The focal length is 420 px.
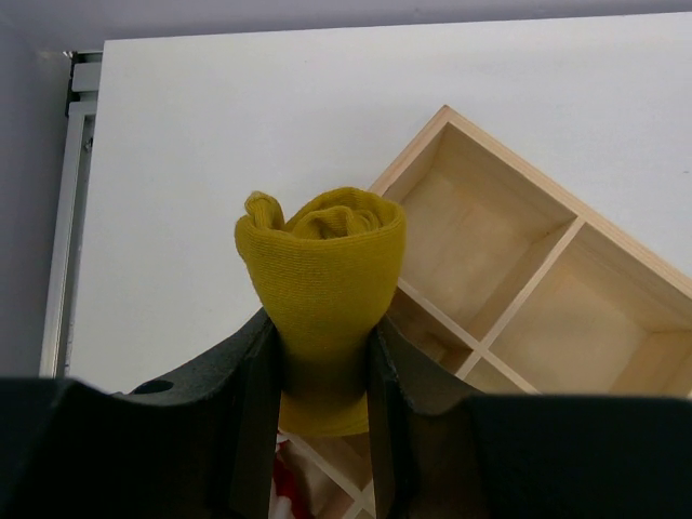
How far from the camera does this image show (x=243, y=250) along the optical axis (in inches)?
4.46

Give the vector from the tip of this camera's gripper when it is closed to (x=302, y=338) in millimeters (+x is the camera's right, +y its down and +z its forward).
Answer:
(-5, 2, -39)

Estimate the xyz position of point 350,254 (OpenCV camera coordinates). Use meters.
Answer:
(0.002, -0.002, 0.107)

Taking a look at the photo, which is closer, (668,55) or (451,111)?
(451,111)

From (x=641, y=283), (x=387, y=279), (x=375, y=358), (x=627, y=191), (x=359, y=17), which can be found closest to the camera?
(x=375, y=358)

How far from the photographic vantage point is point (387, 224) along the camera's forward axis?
0.416ft

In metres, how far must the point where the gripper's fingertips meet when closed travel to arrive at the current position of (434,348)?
0.08

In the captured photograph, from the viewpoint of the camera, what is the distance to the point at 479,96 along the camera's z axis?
0.26 m

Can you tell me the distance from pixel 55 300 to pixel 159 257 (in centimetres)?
7.8

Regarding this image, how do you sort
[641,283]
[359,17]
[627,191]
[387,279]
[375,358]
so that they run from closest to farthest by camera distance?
[375,358]
[387,279]
[641,283]
[627,191]
[359,17]

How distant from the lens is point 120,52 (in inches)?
10.76

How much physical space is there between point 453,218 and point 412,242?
2.7 cm

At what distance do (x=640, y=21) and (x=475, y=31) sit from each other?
10.4cm

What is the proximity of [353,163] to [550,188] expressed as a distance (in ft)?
0.36

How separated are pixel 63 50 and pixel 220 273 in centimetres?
20.2

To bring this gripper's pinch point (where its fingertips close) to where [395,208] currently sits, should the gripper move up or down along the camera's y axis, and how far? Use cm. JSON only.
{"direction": "up", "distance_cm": 3.4}

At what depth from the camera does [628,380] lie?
8.19 inches

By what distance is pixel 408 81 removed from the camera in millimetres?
261

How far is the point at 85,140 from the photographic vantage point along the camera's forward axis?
0.28 m

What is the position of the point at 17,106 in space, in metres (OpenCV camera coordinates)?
(-0.206, -0.098, 0.264)

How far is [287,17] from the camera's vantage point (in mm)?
268

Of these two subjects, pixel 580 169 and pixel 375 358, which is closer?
pixel 375 358

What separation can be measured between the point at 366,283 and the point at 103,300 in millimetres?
190

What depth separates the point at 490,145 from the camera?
0.627ft

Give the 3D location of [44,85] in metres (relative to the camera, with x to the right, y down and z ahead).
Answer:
(-0.204, -0.120, 0.285)

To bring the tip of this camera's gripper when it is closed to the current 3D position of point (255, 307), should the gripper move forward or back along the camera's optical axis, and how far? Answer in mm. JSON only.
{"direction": "forward", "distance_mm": 84}

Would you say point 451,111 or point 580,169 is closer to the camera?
point 451,111
